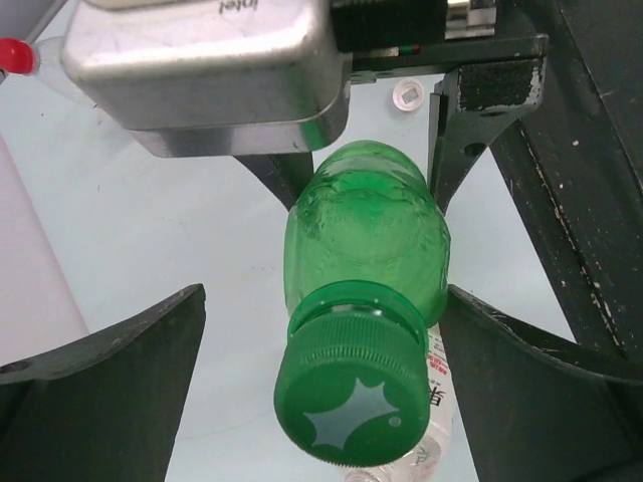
> Numbering them 1 and 2 from the right in this photo, which gets number 1, the white cap at (409,89) or the red cap at (25,65)?
The white cap
> Of the two sideways gaps around the red cap at (25,65), is the gap to the left border the smaller one?
Yes
